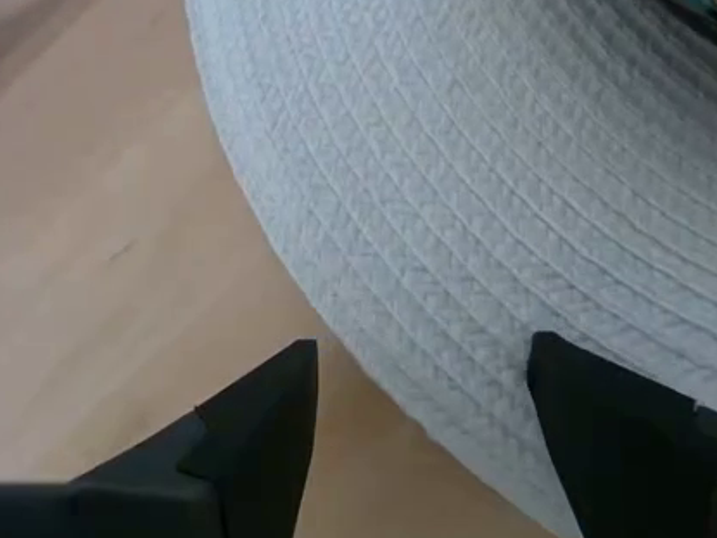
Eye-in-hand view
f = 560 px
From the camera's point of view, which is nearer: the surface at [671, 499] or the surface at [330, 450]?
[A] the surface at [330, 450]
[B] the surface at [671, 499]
[B]
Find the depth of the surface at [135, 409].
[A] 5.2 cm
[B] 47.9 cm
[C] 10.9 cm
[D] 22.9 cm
[C]
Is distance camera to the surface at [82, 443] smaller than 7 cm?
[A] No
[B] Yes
[A]
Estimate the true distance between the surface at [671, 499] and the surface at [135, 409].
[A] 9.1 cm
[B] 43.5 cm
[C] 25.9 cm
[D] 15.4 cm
[A]
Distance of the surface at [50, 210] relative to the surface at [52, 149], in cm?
1.3 cm
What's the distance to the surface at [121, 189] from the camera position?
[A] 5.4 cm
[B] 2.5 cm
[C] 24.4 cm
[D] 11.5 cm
[D]
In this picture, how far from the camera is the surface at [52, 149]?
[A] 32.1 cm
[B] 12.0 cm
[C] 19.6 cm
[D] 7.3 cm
[B]
